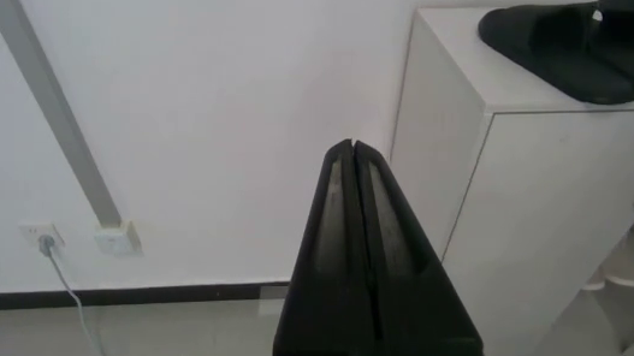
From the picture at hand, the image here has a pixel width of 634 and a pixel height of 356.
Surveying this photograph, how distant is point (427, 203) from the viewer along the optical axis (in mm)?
601

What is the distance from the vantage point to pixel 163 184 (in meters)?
0.85

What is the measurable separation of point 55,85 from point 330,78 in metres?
0.47

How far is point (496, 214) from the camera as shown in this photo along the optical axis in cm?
50.4

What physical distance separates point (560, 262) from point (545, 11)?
0.38m

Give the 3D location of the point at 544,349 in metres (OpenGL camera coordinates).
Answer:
(0.536, -0.404, -0.931)

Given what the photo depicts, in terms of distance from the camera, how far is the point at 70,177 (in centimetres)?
82.0

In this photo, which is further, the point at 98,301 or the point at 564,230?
the point at 98,301

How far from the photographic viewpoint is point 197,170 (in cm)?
82.8

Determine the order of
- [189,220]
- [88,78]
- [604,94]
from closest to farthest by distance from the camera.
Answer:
[604,94] → [88,78] → [189,220]

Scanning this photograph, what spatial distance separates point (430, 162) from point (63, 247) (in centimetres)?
88.7

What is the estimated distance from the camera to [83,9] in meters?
0.61

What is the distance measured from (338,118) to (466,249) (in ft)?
1.13

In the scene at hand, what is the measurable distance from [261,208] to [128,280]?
451mm

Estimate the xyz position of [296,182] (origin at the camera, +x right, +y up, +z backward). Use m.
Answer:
(-0.045, -0.009, -0.868)

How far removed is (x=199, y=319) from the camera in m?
1.10

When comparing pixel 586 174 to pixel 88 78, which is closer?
pixel 586 174

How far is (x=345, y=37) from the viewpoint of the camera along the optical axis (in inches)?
26.04

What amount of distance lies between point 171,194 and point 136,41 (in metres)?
0.34

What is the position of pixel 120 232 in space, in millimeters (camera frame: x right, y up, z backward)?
(-444, -124, -904)

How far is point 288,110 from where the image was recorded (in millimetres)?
745

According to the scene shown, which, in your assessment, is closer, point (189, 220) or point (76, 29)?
point (76, 29)

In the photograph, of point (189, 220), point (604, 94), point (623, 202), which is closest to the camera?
point (604, 94)
